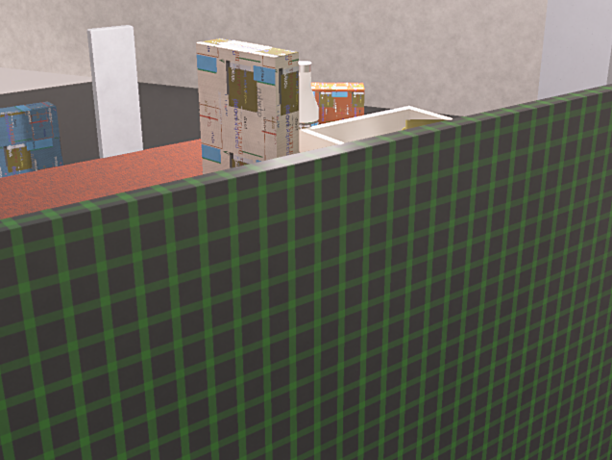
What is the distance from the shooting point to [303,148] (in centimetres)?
166.8

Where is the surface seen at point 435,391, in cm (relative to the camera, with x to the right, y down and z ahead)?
(13.0, 16.1, 84.1)

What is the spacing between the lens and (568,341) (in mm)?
966

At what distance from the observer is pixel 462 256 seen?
2.624 feet

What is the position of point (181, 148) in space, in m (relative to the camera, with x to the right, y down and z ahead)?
(-0.287, -0.186, 1.949)

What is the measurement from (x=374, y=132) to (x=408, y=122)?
0.271 metres

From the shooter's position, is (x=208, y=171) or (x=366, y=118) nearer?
(x=208, y=171)

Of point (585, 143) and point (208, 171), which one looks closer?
point (585, 143)

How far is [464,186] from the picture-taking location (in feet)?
2.524

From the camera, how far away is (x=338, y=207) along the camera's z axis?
0.683m

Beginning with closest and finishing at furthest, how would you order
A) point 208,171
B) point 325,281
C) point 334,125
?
point 325,281
point 208,171
point 334,125

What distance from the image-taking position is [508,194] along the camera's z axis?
2.668 ft

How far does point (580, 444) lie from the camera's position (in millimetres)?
1063

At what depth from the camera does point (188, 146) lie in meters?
1.963

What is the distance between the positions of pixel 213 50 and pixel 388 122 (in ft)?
1.526

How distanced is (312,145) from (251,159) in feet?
0.596

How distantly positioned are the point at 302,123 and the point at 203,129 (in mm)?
247
